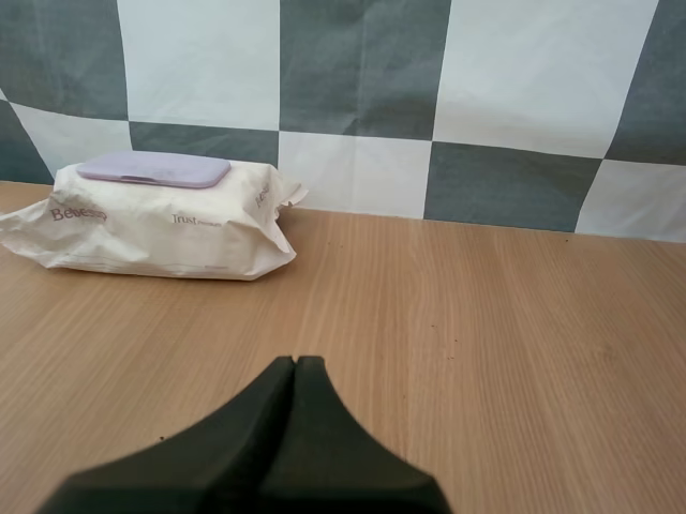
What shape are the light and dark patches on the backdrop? They are squares or rectangles arranged in a checkered pattern.
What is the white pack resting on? The white pack is resting on the wooden table.
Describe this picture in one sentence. A white soft pack of wipes with a light purple lid sits on a wooden table in front of a checkered backdrop, with a dark gripper in the foreground.
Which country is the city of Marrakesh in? Morocco
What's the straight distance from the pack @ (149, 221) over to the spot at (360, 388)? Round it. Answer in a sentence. The distance from the pack @ (149, 221) to the spot at (360, 388) is 8 inches.
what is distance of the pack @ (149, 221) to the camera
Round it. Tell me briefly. The camera depth at the pack @ (149, 221) is 12 inches.
